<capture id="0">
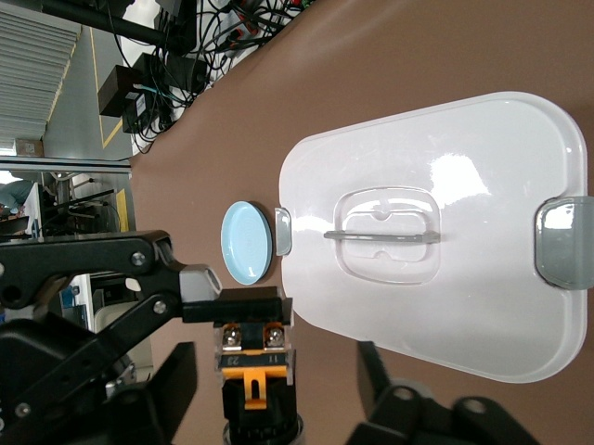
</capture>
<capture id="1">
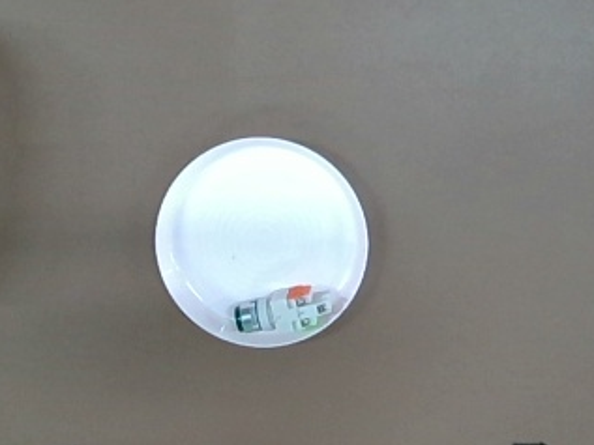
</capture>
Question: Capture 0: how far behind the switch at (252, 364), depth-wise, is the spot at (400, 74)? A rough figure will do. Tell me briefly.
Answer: About 38 centimetres further away.

